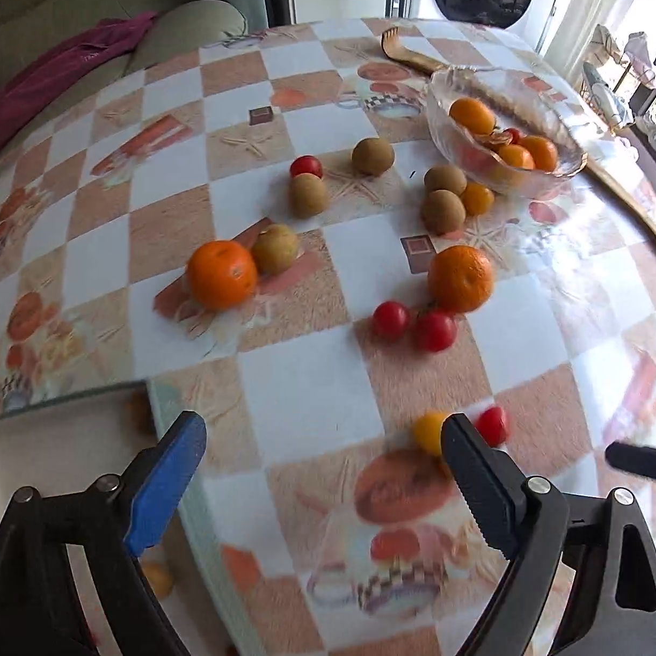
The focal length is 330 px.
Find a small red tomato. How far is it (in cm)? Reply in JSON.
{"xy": [391, 318], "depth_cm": 16.5}
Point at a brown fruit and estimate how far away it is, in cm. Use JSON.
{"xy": [442, 211], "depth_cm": 18.0}
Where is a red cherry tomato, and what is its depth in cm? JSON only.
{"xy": [493, 427], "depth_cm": 14.7}
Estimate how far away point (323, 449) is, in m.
0.162
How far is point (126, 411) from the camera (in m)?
0.166
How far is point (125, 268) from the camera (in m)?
0.196
